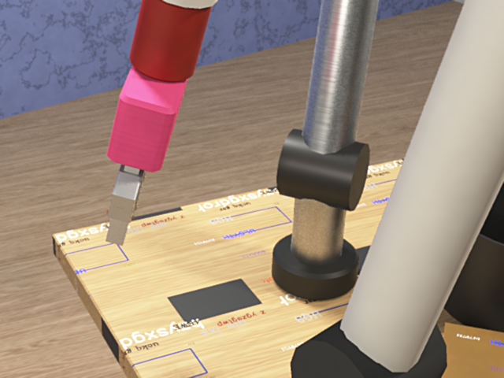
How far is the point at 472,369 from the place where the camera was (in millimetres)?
914

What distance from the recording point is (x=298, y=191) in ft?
3.306

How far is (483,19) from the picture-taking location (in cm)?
50.8

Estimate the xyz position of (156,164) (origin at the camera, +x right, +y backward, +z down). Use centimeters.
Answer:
(-7.7, -77.1, -1.9)

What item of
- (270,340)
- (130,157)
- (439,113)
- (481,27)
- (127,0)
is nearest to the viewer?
(481,27)

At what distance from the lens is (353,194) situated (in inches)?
39.52

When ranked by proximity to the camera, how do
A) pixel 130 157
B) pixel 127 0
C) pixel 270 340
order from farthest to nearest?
pixel 127 0
pixel 270 340
pixel 130 157

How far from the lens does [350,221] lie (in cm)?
120.3

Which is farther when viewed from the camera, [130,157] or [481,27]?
[130,157]

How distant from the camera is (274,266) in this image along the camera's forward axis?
3.505 ft

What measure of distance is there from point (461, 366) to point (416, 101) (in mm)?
2588

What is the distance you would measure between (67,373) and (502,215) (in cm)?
122.2

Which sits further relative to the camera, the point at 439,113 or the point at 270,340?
the point at 270,340

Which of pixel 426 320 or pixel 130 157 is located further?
pixel 130 157

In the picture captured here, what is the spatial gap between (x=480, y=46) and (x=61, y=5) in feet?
9.086

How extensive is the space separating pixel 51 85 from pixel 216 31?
70.6 cm

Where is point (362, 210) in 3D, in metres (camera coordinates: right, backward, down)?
(0.142, -1.229, 0.028)

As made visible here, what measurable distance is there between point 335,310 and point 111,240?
31.2 centimetres

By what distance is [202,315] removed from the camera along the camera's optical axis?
1021 mm

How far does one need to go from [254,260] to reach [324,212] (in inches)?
5.43

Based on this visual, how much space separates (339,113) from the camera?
978mm

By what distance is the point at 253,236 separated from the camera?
1162mm

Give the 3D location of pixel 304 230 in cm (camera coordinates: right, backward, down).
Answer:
(5.7, -103.6, 4.5)
